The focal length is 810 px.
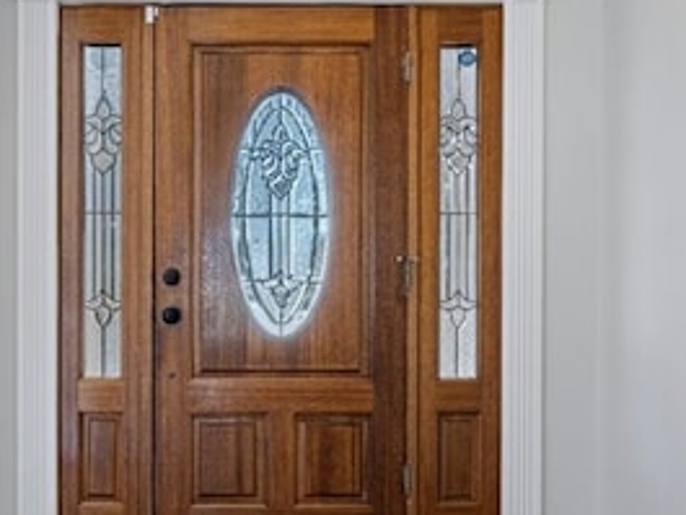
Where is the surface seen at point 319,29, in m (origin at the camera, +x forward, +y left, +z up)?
(3.09, 0.10, 0.84)

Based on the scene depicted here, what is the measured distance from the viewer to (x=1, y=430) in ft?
9.43

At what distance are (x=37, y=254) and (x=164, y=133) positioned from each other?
651 mm

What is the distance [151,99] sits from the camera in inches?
119

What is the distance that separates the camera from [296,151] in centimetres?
310

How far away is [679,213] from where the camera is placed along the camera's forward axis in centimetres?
259

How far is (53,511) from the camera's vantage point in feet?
9.43

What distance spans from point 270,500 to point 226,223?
105 centimetres

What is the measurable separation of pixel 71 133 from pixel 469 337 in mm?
1673

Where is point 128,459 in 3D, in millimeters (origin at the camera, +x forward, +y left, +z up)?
(2945, 809, -758)

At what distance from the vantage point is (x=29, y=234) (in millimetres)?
2919

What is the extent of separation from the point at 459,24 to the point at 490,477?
169 centimetres

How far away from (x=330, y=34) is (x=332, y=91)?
0.68 feet

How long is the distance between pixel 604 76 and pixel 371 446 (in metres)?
1.62

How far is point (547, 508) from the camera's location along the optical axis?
3.07 meters

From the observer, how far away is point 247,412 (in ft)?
9.88

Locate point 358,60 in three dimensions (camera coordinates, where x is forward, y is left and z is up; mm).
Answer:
(3118, -45, 727)

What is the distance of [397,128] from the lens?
310cm
